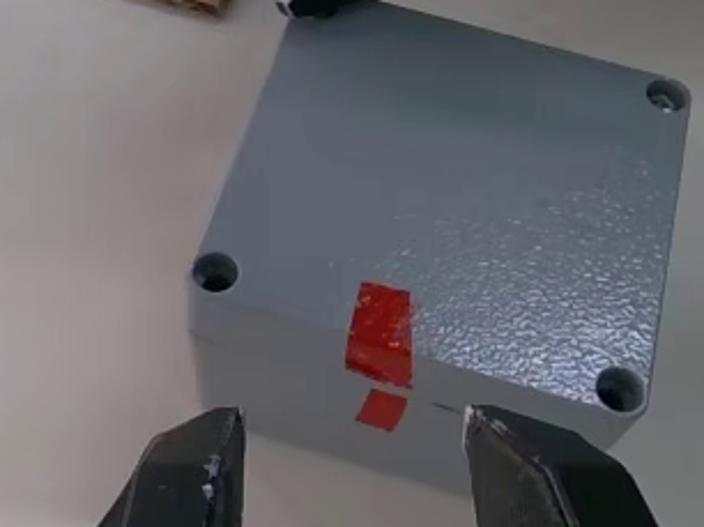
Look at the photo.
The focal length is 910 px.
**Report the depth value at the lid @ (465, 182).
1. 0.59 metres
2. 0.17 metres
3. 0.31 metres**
2.

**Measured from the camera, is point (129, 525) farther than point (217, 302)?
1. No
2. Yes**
1.

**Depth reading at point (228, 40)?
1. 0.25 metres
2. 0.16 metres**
1.

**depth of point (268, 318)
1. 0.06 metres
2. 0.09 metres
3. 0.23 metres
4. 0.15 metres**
4.

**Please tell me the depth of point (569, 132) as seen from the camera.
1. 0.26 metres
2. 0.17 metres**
2.

